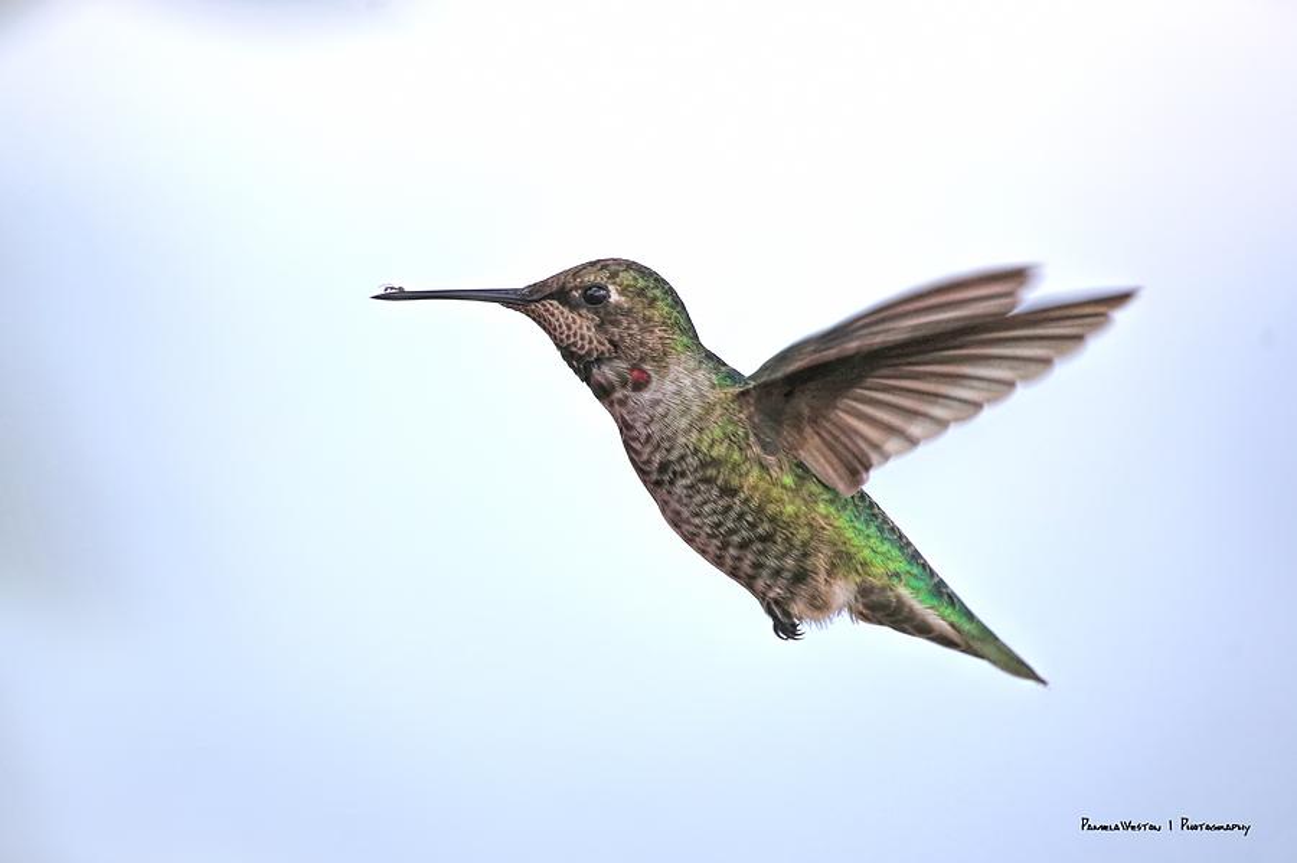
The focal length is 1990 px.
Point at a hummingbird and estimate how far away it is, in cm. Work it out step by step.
Location: (800, 425)
Endpoints: (379, 298), (1048, 368)
Span in pixels = √((1048 − 379)² + (368 − 298)²) = 673 px
Real span ≈ 8.3 cm
Distance from the camera = focal length × real span / span in pixels = 1990 × 8.3 / 673 = 24.5 cm
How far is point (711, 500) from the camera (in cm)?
24.7
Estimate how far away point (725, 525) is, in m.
0.248
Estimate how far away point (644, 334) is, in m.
0.246
